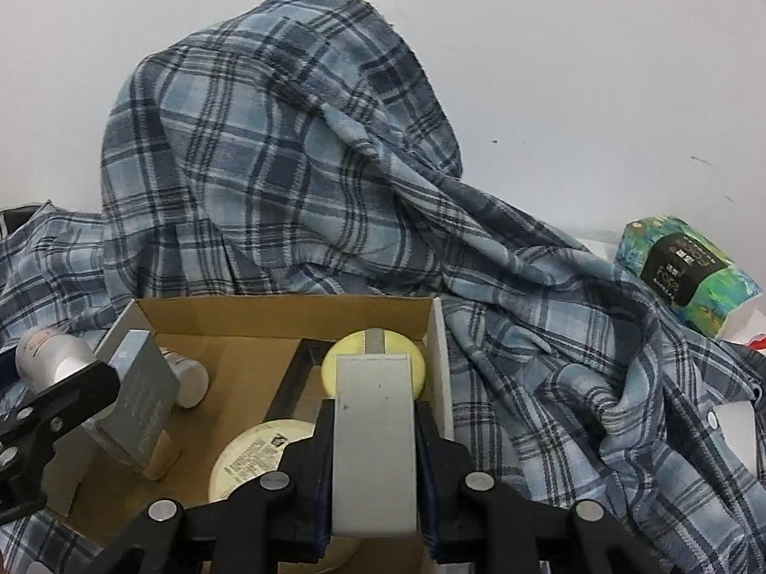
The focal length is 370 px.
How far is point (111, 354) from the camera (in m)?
0.229
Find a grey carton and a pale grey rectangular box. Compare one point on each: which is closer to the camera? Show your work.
Grey carton: at (140, 395), depth ≈ 16.8 cm
Pale grey rectangular box: at (374, 443), depth ≈ 8.5 cm
Depths: 8.5 < 16.8
Closer: pale grey rectangular box
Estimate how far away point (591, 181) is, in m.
0.312
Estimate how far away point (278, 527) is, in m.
0.068
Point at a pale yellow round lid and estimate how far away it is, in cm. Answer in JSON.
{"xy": [344, 362], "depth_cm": 9.6}
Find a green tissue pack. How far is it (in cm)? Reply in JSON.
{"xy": [685, 272], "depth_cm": 21.8}
